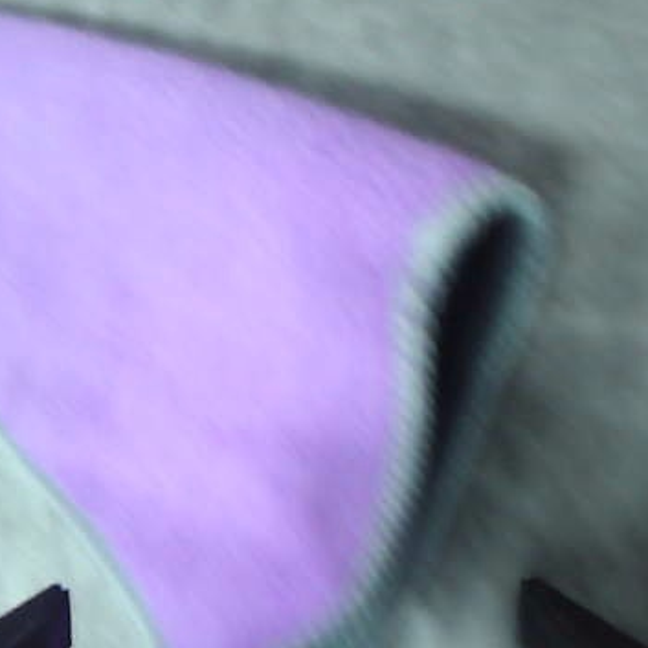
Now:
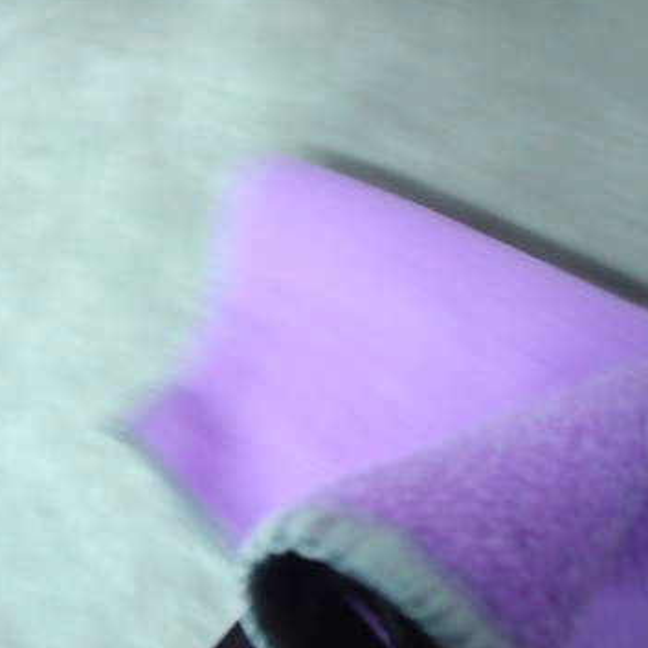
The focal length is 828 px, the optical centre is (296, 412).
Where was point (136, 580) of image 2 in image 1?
out of view
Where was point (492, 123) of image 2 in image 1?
out of view
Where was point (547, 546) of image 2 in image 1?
moved
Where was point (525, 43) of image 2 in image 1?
out of view
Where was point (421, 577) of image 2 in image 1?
moved
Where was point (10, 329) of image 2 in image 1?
out of view
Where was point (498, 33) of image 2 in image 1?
out of view
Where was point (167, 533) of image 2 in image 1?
out of view
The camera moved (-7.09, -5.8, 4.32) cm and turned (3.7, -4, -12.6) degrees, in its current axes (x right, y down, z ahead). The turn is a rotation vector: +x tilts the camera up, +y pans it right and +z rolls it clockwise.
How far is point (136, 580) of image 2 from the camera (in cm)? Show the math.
Match in image 1: out of view, so can't triangulate
Depth ~ 28.6 cm
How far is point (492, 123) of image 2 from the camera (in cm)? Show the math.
Match in image 1: out of view, so can't triangulate
Depth ~ 19.5 cm
